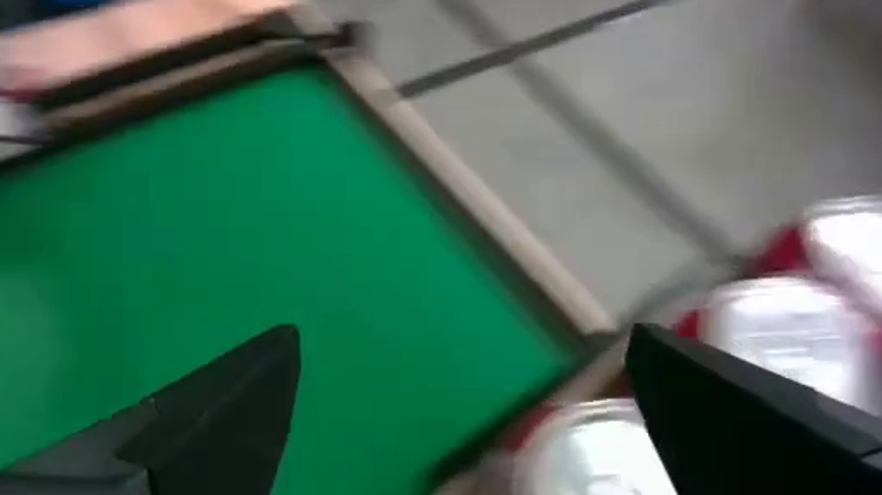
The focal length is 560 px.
whats the distance to the silver lid at [781, 320] from the gripper fingers
[meters] Roughly is fine. Just the number.
0.13
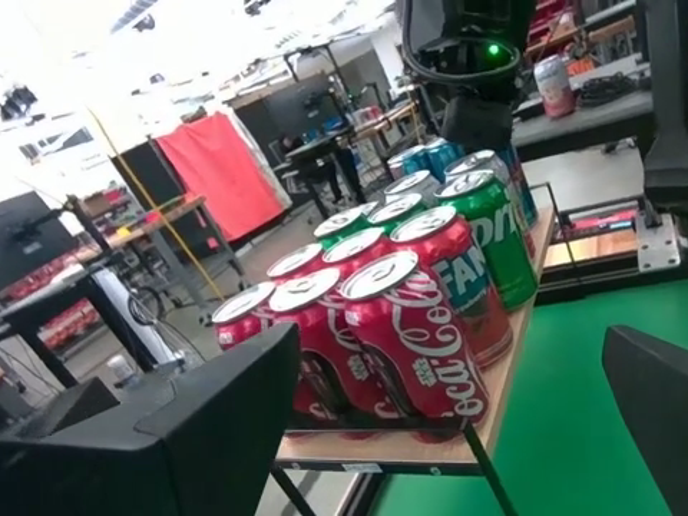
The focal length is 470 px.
whats the distance to the green can at [475, 192] from the gripper fingers
[meters] Roughly is fine. Just the number.
0.28
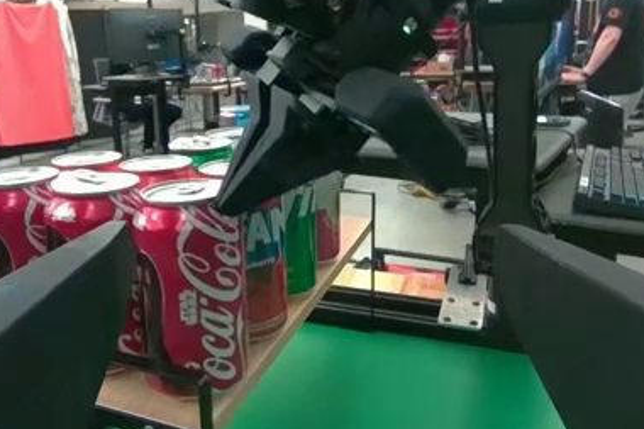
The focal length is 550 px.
whats the distance to the red Coca-Cola can at [187, 238] from the gripper fingers
[meters] Roughly is fine. Just the number.
0.20
